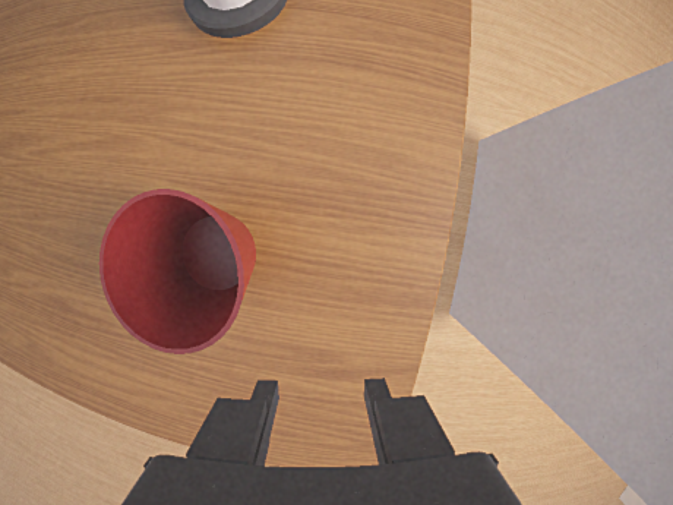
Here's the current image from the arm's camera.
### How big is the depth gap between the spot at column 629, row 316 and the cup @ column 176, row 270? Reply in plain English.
Roughly 0.099 m farther from the camera.

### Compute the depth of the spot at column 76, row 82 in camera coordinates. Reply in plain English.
Its depth is about 0.228 m.

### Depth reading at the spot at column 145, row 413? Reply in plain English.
I'd estimate 0.272 m.

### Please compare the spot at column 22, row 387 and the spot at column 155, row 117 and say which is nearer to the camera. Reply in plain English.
The spot at column 155, row 117 is the nearer one.

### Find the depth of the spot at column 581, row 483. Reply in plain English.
Roughly 1.188 m.

